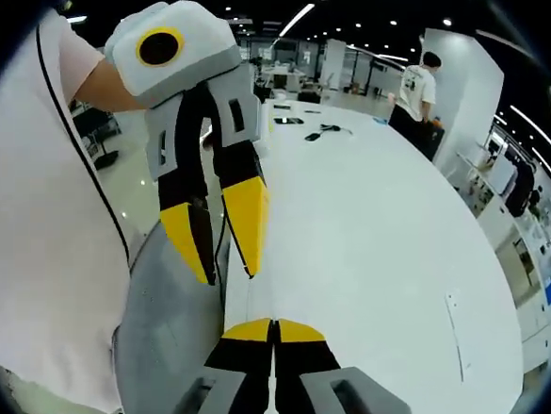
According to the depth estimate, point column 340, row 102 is 468 cm from the camera.
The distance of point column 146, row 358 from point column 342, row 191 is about 66 cm.
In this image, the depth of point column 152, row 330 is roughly 20 cm.
